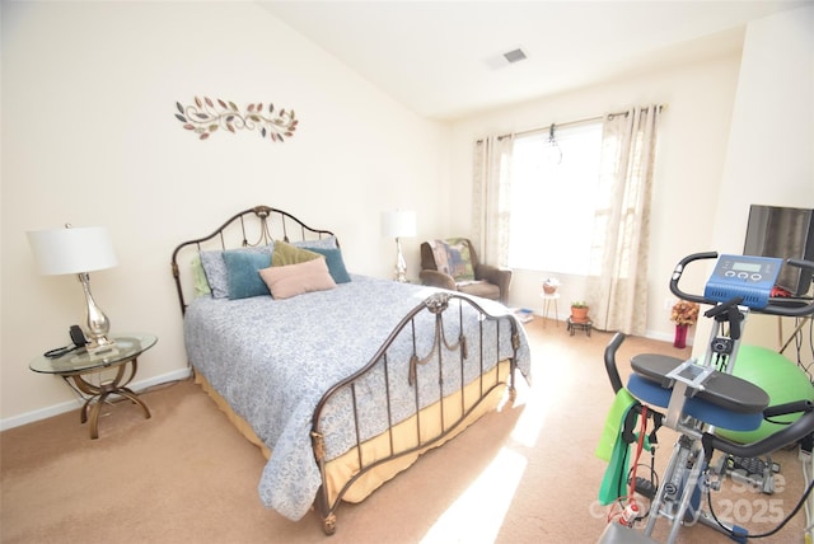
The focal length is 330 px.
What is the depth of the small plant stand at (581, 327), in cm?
339.3
